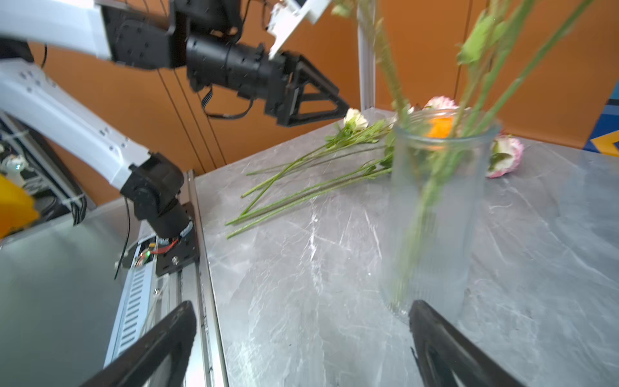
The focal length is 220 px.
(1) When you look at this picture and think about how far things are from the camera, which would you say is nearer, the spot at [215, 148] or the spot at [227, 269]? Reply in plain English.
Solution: The nearer one is the spot at [227, 269].
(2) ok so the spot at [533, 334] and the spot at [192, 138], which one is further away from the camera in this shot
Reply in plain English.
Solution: The spot at [192, 138], it's more distant.
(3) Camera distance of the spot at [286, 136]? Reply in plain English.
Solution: Looks like 81.5 centimetres.
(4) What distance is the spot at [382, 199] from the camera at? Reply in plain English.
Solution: Maybe 41.5 centimetres.
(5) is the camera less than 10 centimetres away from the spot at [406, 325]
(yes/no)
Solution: no
